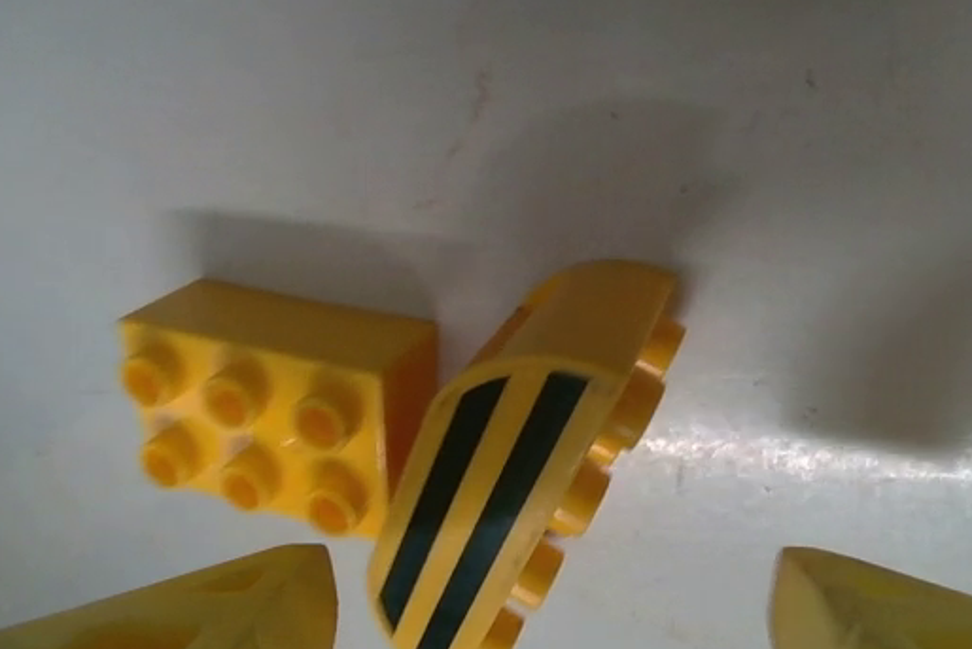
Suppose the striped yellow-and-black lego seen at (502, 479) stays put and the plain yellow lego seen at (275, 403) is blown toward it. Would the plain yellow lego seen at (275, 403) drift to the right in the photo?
yes

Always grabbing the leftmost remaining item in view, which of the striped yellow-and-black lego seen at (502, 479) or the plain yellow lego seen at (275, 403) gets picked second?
the striped yellow-and-black lego

